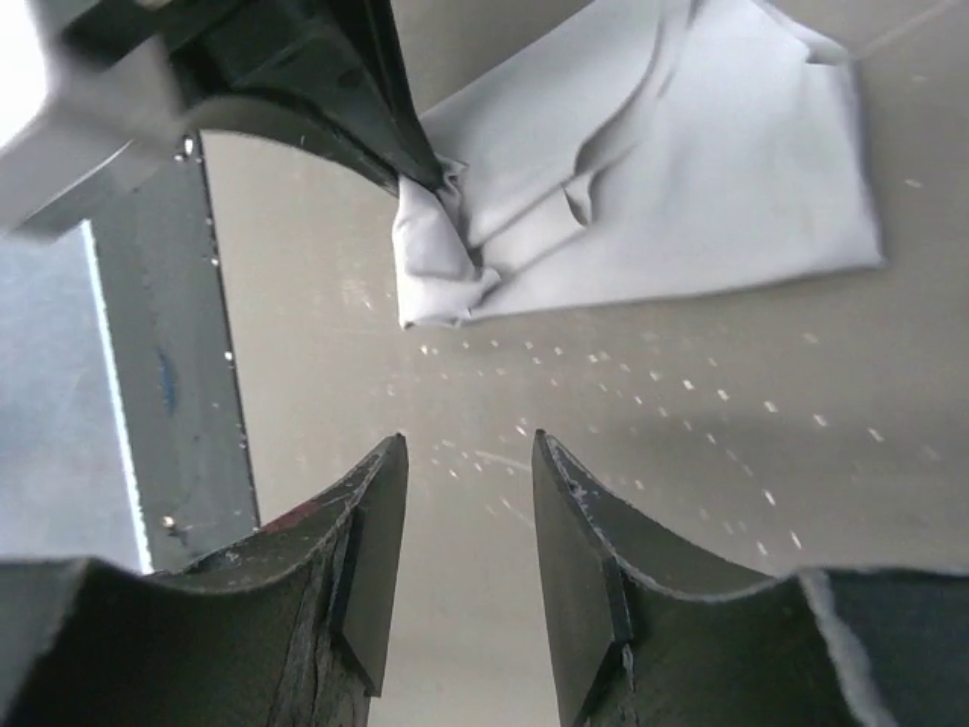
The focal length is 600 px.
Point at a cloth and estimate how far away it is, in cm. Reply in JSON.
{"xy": [663, 150], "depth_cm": 20.3}
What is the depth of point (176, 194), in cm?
33.8
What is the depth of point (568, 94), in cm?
21.7
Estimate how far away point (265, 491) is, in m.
0.34
